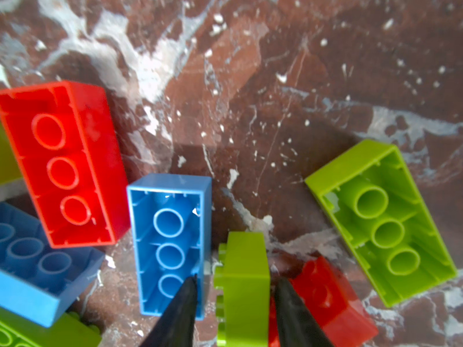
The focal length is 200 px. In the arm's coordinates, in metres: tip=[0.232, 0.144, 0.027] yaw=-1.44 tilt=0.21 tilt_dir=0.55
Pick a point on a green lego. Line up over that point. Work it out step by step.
Green lego: pixel (242, 258)
Spot straight below the gripper: (231, 286)
Offset right in the image: about 0.005 m
Offset up in the image: about 0.015 m
Image right, in the arm's axes = (cos(yaw), sin(yaw)) = (cos(-1.44), sin(-1.44)) = (0.130, -0.991)
Image up, in the arm's axes = (-sin(yaw), cos(yaw)) = (0.991, 0.130)
Move = offset right * image right + offset up * image up = 0.005 * (0.130, -0.991) + 0.015 * (0.991, 0.130) = (0.016, -0.003) m
Target = tip + move = (0.232, 0.144) + (0.016, -0.003) = (0.248, 0.141) m
Length of the move = sqrt(0.016^2 + (-0.003)^2) = 0.016 m
Lined up already (within 0.02 m)? 0.016 < 0.02, so yes
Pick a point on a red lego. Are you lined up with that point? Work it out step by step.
Red lego: pixel (326, 297)
Spot straight below the gripper: (231, 286)
Offset right in the image: about 0.047 m
Offset up in the image: about -0.006 m
Image right, in the arm's axes = (cos(yaw), sin(yaw)) = (cos(-1.44), sin(-1.44)) = (0.130, -0.991)
Image up, in the arm's axes = (-sin(yaw), cos(yaw)) = (0.991, 0.130)
Move = offset right * image right + offset up * image up = 0.047 * (0.130, -0.991) + (-0.006) * (0.991, 0.130) = (0.000, -0.047) m
Target = tip + move = (0.232, 0.144) + (0.000, -0.047) = (0.232, 0.097) m
Length of the move = sqrt(0.000^2 + (-0.047)^2) = 0.047 m
Lined up (within 0.02 m)? 0.047 >= 0.02, so no
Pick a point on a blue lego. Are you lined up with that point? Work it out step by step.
Blue lego: pixel (170, 240)
Spot straight below the gripper: (231, 286)
Offset right in the image: about -0.030 m
Offset up in the image: about 0.020 m
Image right, in the arm's axes = (cos(yaw), sin(yaw)) = (cos(-1.44), sin(-1.44)) = (0.130, -0.991)
Image up, in the arm's axes = (-sin(yaw), cos(yaw)) = (0.991, 0.130)
Move = offset right * image right + offset up * image up = -0.030 * (0.130, -0.991) + 0.020 * (0.991, 0.130) = (0.016, 0.032) m
Target = tip + move = (0.232, 0.144) + (0.016, 0.032) = (0.248, 0.176) m
Length of the move = sqrt(0.016^2 + 0.032^2) = 0.036 m
Lined up (within 0.02 m)? 0.036 >= 0.02, so no
